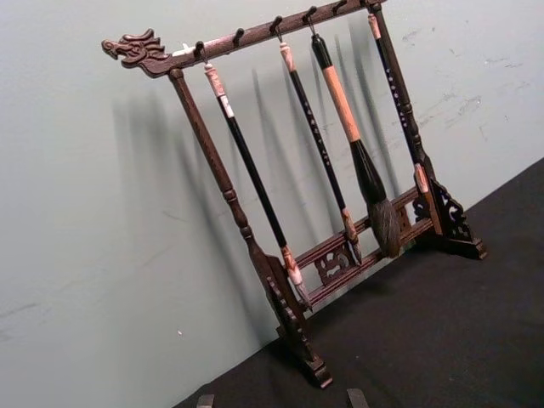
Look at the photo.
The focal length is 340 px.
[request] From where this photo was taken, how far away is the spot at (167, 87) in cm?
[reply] Approximately 33.9 centimetres.
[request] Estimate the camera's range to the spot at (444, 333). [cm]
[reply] Approximately 33.5 centimetres.
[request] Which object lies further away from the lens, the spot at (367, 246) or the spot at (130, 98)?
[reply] The spot at (367, 246).
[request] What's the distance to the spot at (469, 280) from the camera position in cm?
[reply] Approximately 37.6 centimetres.
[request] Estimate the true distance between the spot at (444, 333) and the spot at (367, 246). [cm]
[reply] Approximately 12.3 centimetres.
